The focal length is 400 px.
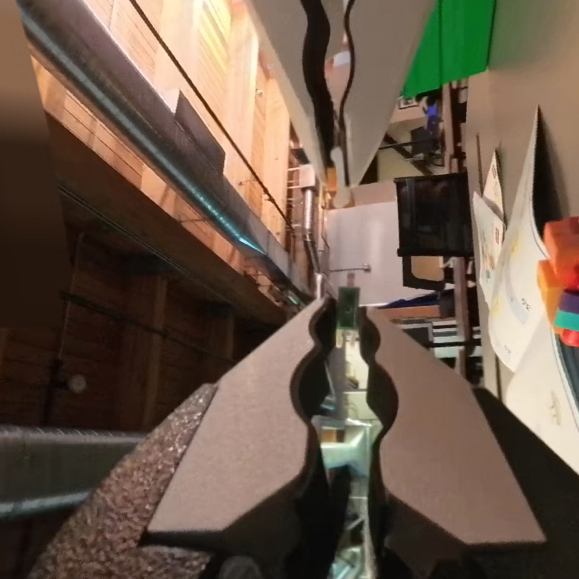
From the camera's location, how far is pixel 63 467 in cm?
228.0

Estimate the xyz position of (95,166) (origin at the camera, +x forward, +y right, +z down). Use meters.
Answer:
(2.972, -1.205, -0.744)

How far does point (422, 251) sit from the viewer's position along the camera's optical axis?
6.819 ft

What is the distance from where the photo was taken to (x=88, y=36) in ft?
8.688

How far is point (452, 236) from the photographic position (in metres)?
2.076

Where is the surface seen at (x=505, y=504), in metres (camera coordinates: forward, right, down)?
(0.060, 0.037, 0.037)

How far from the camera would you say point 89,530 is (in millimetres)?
64

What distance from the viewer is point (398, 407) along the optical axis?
8.3 cm

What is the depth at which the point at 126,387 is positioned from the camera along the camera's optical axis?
3446mm

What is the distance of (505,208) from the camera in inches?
14.78

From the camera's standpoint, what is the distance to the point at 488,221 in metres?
0.440
